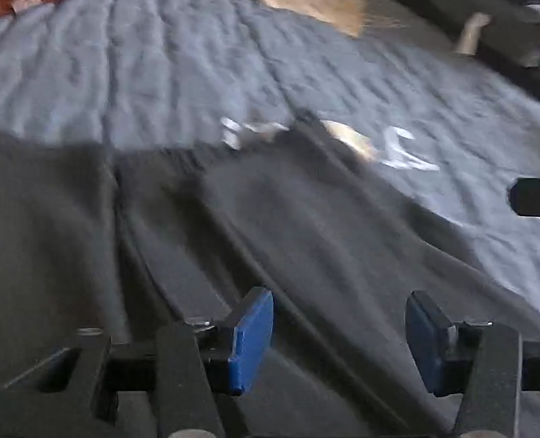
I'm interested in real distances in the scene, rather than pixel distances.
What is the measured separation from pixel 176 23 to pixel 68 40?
0.435 feet

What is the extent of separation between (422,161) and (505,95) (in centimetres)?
27.3

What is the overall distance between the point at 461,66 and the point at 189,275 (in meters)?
0.54

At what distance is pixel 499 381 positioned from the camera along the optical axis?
0.234ft

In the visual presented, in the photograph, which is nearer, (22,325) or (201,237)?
(22,325)

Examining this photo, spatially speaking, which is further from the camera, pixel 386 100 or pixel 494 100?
pixel 494 100

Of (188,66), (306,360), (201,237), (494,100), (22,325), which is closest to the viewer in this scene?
(22,325)

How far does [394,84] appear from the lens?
527 millimetres

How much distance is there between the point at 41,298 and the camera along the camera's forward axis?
204 mm

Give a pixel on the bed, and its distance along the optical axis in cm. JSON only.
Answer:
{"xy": [167, 60], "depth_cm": 42.4}

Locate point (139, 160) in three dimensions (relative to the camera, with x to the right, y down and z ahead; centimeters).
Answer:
(-7.8, -3.3, 28.8)

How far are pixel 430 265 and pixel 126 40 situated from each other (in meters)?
0.33

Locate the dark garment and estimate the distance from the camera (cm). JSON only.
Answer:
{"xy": [74, 245], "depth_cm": 22.8}

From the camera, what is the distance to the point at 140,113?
0.35 meters

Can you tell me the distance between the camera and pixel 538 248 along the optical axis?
1.186ft

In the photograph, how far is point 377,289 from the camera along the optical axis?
0.892 feet

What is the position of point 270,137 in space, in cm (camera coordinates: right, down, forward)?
(0.0, -5.8, 35.5)

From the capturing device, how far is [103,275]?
223mm

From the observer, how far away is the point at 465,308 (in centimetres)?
27.7
